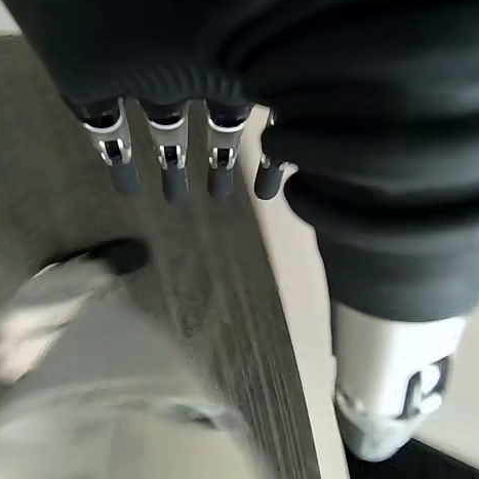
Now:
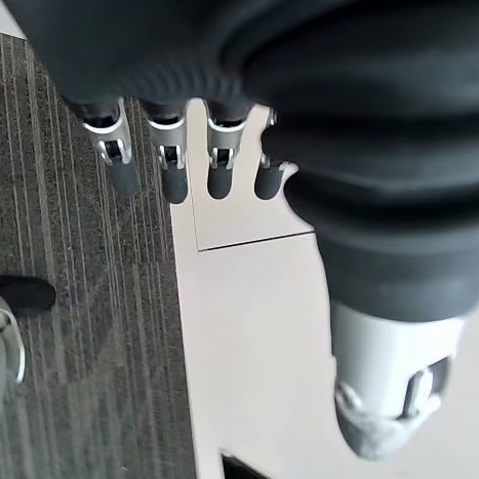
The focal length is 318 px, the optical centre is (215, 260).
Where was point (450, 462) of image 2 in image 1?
out of view
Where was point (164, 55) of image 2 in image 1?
on the gripper
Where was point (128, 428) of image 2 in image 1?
[242, 374]
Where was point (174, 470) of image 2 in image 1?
[288, 410]
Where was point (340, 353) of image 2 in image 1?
on the gripper
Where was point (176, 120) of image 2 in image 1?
on the gripper
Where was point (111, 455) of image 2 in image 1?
[231, 397]
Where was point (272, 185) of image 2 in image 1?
on the gripper
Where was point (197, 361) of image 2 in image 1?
[296, 311]
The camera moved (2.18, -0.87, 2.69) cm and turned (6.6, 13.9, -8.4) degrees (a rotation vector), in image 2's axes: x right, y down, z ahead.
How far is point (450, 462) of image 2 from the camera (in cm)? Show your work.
Match in image 1: out of view, so can't triangulate
Depth by eye ≈ 33.3 cm
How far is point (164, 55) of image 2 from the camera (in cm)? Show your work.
Match in image 1: it moves with the camera, so can't triangulate
Depth by eye ≈ 6.0 cm
